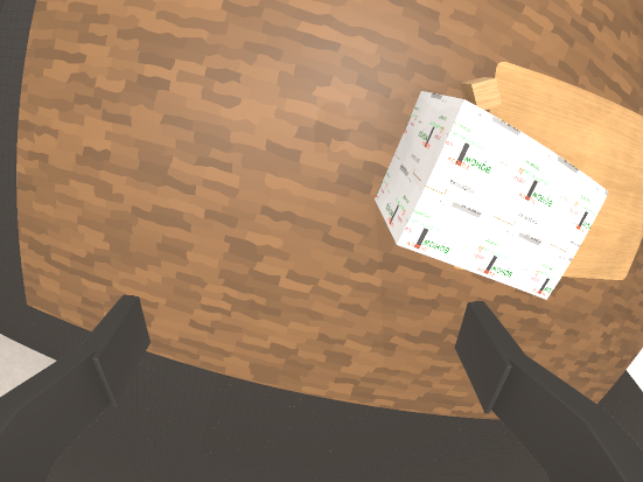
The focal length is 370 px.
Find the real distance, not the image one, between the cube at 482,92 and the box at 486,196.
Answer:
104 mm
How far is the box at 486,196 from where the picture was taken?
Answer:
241 mm
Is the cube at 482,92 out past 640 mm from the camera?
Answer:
no
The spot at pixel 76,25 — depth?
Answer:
252 mm
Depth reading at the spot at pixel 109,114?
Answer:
295 mm
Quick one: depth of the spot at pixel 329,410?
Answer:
1508 mm
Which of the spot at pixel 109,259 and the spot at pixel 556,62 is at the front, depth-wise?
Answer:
the spot at pixel 556,62
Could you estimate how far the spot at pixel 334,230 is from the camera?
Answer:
357 mm
